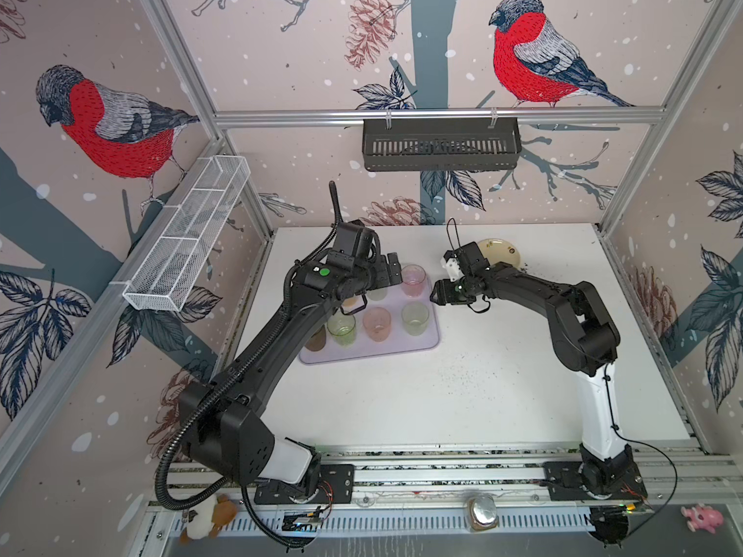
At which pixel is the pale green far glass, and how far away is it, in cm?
(415, 316), 99.2 cm
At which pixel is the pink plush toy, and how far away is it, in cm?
(706, 517), 68.2 cm
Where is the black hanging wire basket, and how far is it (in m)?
(418, 145), 1.074 m
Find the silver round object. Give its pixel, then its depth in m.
(481, 516), 0.620 m
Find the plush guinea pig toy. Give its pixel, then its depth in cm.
(206, 520), 68.5 cm
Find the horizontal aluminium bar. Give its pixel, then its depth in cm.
(222, 117), 93.6 cm
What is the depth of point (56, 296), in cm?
56.3
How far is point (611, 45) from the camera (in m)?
0.84
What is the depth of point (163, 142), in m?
0.80
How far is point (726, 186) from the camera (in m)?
0.76
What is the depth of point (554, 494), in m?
0.72
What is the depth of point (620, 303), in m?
1.04
